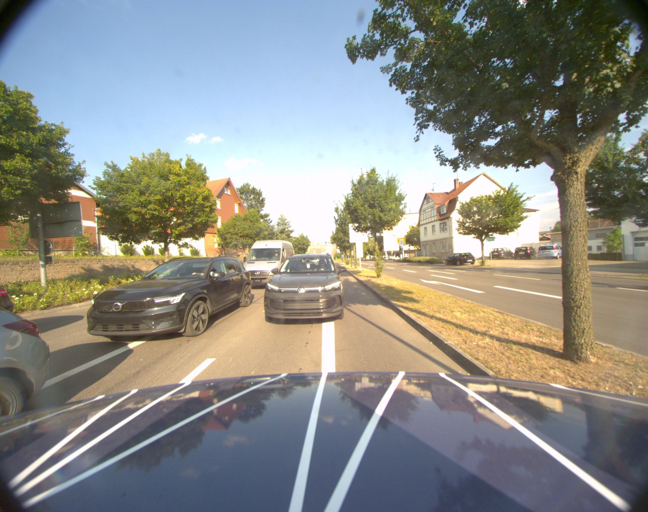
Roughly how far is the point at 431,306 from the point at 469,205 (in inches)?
850

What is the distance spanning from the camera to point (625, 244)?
71.6ft

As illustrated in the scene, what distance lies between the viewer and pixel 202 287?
5045 millimetres

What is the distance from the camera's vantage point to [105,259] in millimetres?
18543

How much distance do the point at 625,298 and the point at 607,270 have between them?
34.9 feet

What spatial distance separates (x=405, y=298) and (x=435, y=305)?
130cm

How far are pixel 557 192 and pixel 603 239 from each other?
5936cm

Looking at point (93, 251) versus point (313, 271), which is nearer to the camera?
point (313, 271)

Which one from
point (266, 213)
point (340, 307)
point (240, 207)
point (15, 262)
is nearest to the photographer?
point (340, 307)

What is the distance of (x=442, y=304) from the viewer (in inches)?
261

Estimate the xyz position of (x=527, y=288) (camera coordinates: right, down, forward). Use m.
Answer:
(8.73, 1.29, 9.80)

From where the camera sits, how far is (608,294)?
7995 mm

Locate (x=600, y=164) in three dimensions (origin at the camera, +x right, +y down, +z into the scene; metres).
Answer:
(2.78, -0.95, 2.30)

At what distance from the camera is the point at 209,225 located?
16037 millimetres

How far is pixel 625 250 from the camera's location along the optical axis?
71.7 ft

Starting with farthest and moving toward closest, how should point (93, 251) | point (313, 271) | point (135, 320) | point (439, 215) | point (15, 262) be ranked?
point (439, 215), point (93, 251), point (15, 262), point (313, 271), point (135, 320)

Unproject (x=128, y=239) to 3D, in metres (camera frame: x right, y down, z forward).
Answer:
(-12.20, -1.17, 14.11)

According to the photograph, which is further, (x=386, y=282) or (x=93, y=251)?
(x=93, y=251)

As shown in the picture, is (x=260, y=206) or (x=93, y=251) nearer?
(x=93, y=251)

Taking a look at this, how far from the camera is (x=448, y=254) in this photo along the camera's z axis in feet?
112

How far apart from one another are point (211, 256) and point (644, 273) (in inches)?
1563

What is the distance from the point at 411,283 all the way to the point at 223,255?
97.0 ft

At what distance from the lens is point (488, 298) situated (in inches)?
310
